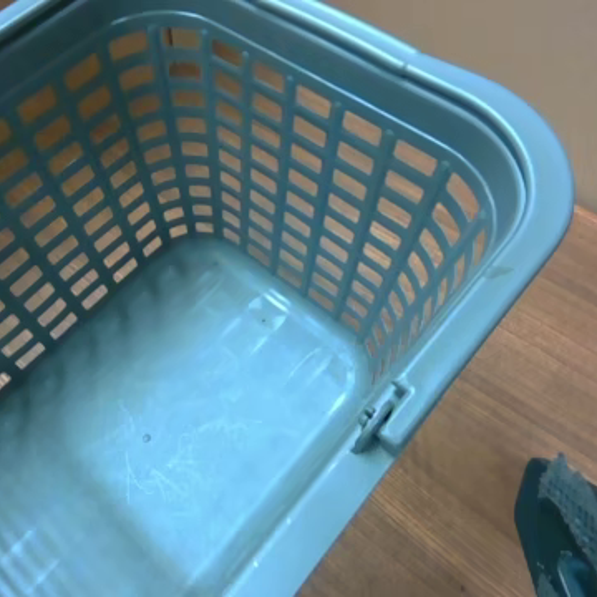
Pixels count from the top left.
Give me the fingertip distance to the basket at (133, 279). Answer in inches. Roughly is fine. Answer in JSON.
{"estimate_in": 16}
